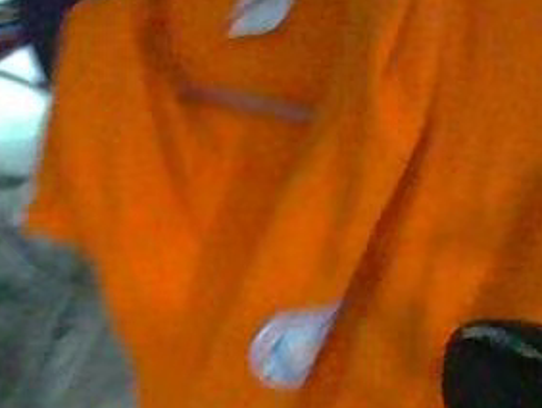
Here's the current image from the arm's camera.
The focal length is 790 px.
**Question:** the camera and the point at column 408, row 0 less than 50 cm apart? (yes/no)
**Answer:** Yes

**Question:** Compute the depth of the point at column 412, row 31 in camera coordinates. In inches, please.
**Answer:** Estimated at 12.1 in.

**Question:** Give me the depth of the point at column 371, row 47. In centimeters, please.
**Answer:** The depth is 29.6 cm.

